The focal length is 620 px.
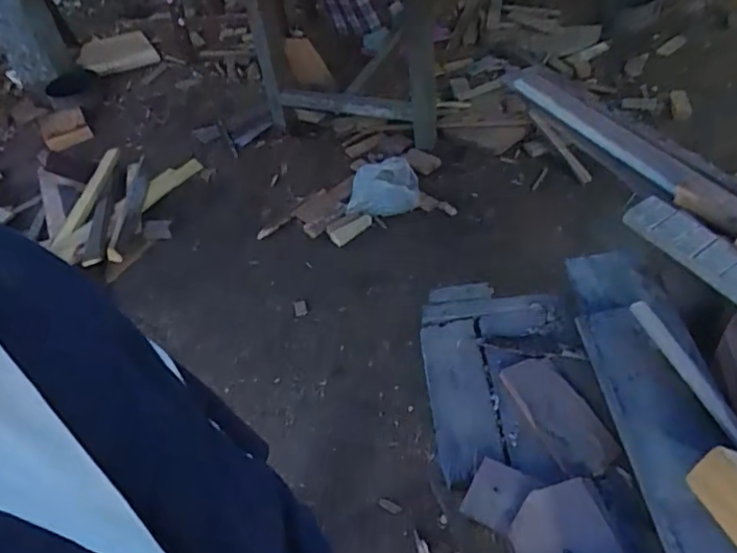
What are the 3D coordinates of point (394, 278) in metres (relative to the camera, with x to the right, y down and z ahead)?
(0.066, 0.004, 1.604)

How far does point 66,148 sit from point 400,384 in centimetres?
173.5

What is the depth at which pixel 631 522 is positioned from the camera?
50.9 cm

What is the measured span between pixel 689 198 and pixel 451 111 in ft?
5.92

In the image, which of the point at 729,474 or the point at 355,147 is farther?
the point at 355,147

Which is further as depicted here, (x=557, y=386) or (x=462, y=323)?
(x=462, y=323)

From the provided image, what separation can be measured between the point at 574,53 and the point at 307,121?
1.25 metres

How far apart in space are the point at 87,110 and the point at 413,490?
197.3 cm

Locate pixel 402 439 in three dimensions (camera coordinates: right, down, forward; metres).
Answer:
(0.070, 0.335, 1.277)

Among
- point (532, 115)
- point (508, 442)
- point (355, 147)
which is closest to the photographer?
point (508, 442)

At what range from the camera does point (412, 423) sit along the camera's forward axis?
1294 millimetres

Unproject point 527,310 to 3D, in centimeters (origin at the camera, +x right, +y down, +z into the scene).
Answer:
(17.6, 3.8, 68.9)

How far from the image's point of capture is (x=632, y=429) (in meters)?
0.51

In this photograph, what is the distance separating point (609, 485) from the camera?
538 millimetres

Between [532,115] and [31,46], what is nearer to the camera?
[532,115]

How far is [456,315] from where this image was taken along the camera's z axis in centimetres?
69.6

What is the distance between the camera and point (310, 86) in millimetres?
2038

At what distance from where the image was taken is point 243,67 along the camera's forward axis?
2.73 m

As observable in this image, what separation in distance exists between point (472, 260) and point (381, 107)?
69.1 cm

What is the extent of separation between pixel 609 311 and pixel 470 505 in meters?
0.23

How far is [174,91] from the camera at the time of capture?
8.202ft

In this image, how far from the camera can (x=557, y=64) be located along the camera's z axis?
8.886 feet

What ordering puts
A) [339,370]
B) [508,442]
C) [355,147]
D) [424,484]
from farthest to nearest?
[355,147] > [339,370] > [424,484] > [508,442]
